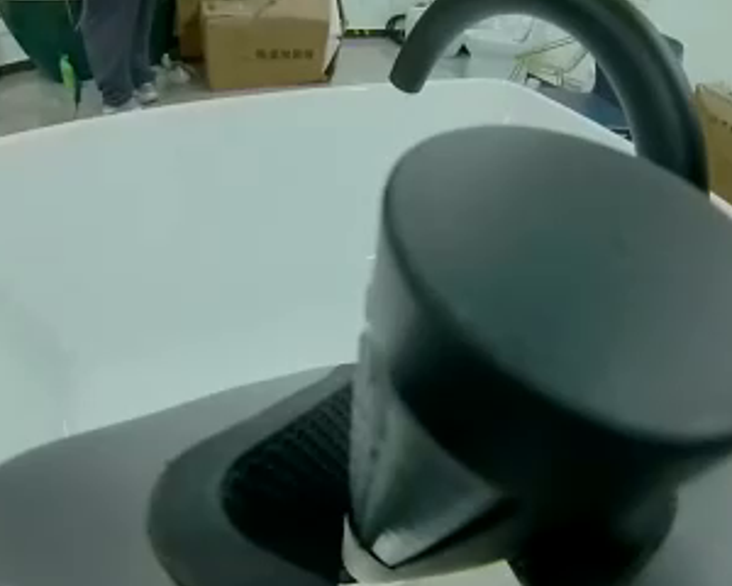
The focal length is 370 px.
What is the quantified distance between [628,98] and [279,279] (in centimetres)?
82.7

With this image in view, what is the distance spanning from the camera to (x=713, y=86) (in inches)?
47.83

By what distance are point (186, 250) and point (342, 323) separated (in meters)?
0.380

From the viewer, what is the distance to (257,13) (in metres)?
1.591

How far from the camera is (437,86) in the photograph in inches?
30.82

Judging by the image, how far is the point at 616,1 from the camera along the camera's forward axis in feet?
0.255

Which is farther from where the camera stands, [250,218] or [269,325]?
[269,325]

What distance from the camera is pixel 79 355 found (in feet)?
2.244

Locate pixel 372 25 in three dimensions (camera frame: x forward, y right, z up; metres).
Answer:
(2.913, 0.014, 2.543)

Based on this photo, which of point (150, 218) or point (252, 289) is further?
point (252, 289)

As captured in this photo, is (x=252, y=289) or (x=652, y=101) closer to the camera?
(x=652, y=101)

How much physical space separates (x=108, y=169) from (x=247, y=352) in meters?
0.460

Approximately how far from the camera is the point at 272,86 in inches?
76.61

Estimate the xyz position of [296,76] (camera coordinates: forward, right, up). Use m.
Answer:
(1.947, -0.450, 1.277)

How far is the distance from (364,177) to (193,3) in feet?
6.902

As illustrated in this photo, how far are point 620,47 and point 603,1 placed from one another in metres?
0.019

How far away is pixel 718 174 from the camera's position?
1232 millimetres

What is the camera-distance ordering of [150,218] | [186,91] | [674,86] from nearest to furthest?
[674,86] → [150,218] → [186,91]

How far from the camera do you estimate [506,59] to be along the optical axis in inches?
88.78

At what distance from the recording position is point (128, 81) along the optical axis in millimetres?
1445

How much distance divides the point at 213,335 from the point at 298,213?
0.329m

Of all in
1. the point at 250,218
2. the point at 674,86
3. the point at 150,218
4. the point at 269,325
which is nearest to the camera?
the point at 674,86

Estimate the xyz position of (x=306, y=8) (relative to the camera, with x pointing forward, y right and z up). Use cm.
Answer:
(163.2, -37.4, 154.5)
